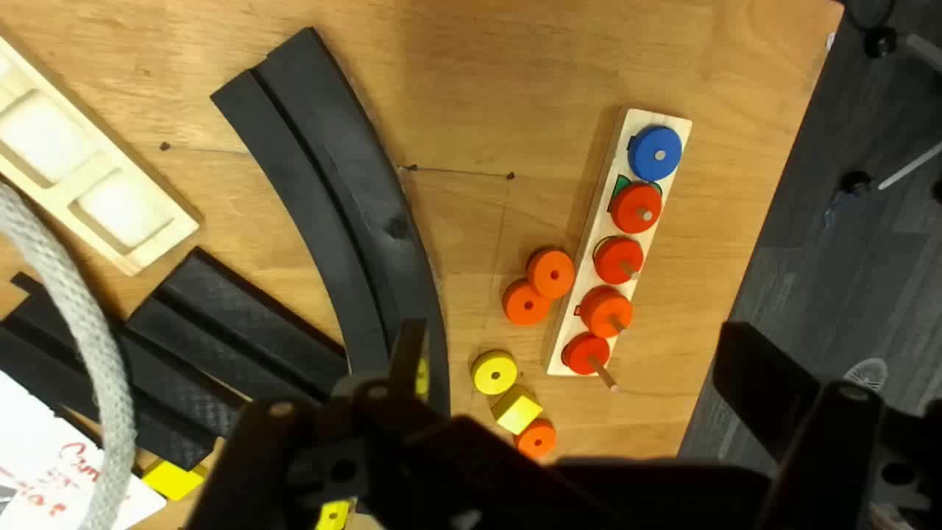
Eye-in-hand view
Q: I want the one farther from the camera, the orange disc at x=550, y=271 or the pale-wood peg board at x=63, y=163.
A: orange disc
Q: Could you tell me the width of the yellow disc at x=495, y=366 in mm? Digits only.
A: 36
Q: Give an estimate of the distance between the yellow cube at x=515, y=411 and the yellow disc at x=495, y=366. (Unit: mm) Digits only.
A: 45
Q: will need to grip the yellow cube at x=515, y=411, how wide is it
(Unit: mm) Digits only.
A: 33
